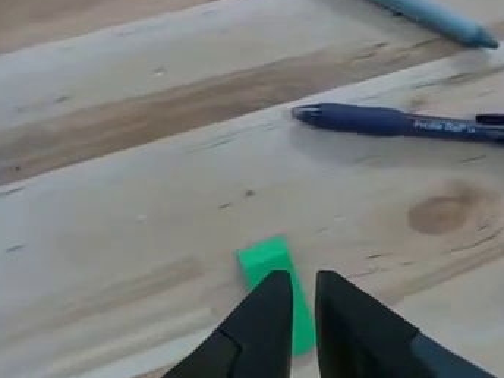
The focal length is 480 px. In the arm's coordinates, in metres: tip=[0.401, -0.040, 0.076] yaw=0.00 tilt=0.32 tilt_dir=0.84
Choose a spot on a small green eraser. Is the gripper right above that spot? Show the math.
Small green eraser: pixel (267, 258)
Going straight down, the gripper lands at: (246, 236)
Offset right in the picture ~ 0.008 m
Offset up in the picture ~ -0.009 m
Picture right, in the arm's axes = (cos(yaw), sin(yaw)) = (cos(0.00), sin(0.00)) = (1.000, 0.000)
Picture up, in the arm's axes = (-sin(yaw), cos(yaw)) = (0.000, 1.000)
Move = offset right * picture right + offset up * picture up = 0.008 * (1.000, 0.000) + (-0.009) * (0.000, 1.000) = (0.008, -0.009) m
New position = tip + move = (0.401, -0.040) + (0.008, -0.009) = (0.409, -0.049) m
Distance to move = sqrt(0.008**2 + (-0.009)**2) = 0.012 m
Lined up (within 0.02 m)? 0.012 < 0.02, so yes
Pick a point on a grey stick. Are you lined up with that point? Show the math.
Grey stick: pixel (399, 0)
Going straight down, the gripper lands at: (246, 236)
Offset right in the picture ~ 0.063 m
Offset up in the picture ~ 0.096 m
Picture right, in the arm's axes = (cos(yaw), sin(yaw)) = (cos(0.00), sin(0.00)) = (1.000, 0.000)
Picture up, in the arm's axes = (-sin(yaw), cos(yaw)) = (0.000, 1.000)
Move = offset right * picture right + offset up * picture up = 0.063 * (1.000, 0.000) + 0.096 * (0.000, 1.000) = (0.063, 0.096) m
New position = tip + move = (0.401, -0.040) + (0.063, 0.096) = (0.464, 0.056) m
Distance to move = sqrt(0.063**2 + 0.096**2) = 0.115 m
Lined up (within 0.02 m)? 0.115 >= 0.02, so no
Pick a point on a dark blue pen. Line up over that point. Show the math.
Dark blue pen: pixel (440, 126)
Going straight down, the gripper lands at: (246, 236)
Offset right in the picture ~ 0.081 m
Offset up in the picture ~ 0.045 m
Picture right, in the arm's axes = (cos(yaw), sin(yaw)) = (cos(0.00), sin(0.00)) = (1.000, 0.000)
Picture up, in the arm's axes = (-sin(yaw), cos(yaw)) = (0.000, 1.000)
Move = offset right * picture right + offset up * picture up = 0.081 * (1.000, 0.000) + 0.045 * (0.000, 1.000) = (0.081, 0.045) m
New position = tip + move = (0.401, -0.040) + (0.081, 0.045) = (0.482, 0.005) m
Distance to move = sqrt(0.081**2 + 0.045**2) = 0.093 m
Lined up before the move (within 0.02 m)? 0.093 >= 0.02, so no
